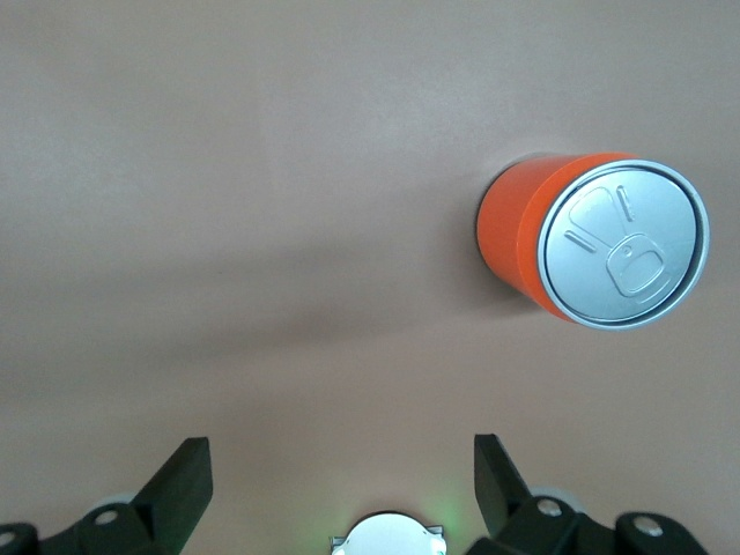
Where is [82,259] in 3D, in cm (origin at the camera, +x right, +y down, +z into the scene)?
(-40.2, -2.7, 61.4)

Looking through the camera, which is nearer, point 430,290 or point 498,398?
point 430,290

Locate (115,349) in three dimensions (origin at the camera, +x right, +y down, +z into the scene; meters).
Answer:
(-0.375, 0.103, 0.646)

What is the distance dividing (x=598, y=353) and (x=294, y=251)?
47.0 centimetres

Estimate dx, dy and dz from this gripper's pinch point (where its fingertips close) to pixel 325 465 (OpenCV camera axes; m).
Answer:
(-0.063, 0.232, 0.535)

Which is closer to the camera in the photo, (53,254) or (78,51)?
(78,51)

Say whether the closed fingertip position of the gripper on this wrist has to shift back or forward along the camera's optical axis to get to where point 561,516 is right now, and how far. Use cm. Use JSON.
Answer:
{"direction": "back", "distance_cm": 6.3}

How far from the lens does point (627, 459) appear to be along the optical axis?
2.312ft

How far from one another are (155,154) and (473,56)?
16.93 inches

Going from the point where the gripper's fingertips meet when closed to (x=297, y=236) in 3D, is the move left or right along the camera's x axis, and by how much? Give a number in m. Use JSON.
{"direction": "left", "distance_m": 0.092}

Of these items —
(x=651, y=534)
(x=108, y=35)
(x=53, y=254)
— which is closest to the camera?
(x=651, y=534)

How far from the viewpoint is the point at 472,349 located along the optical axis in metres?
0.66

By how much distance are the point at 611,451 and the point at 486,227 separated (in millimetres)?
433

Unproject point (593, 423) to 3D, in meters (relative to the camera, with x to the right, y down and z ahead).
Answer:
(0.343, 0.224, 0.689)

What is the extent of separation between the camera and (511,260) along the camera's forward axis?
48.9 centimetres

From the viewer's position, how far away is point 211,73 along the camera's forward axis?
562mm

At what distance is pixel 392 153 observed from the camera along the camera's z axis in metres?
0.59

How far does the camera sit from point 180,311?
63.5cm

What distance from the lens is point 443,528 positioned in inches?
28.79

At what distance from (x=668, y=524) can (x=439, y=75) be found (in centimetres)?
56.8

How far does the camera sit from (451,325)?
64.8 cm

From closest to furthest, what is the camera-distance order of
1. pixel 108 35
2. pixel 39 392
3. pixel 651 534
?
pixel 651 534 < pixel 108 35 < pixel 39 392

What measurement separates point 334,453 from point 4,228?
565 millimetres

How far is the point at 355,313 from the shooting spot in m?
0.64

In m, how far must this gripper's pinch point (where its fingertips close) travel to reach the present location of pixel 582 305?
0.35

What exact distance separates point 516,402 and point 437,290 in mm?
218

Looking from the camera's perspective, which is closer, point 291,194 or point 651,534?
point 651,534
